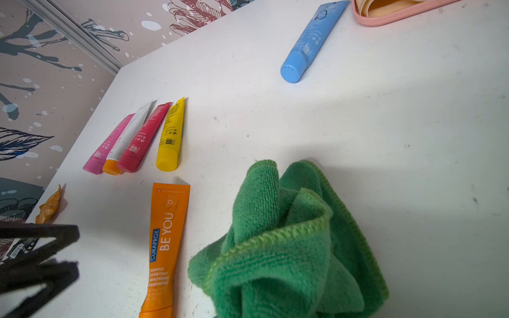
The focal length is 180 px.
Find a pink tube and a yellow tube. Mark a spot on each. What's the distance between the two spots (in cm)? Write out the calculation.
Pink tube: at (94, 164), depth ≈ 36.1 cm
Yellow tube: at (167, 160), depth ≈ 23.6 cm
Offset in the image plane ≈ 21.0 cm
Depth offset = 36.1 - 23.6 = 12.5 cm
Distance = sqrt(offset in the image plane^2 + depth offset^2) = sqrt(21.0^2 + 12.5^2) = 24.4 cm
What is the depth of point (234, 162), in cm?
20.5
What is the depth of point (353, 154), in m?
0.15
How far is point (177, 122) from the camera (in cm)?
26.9
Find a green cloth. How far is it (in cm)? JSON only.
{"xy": [290, 264], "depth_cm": 6.1}
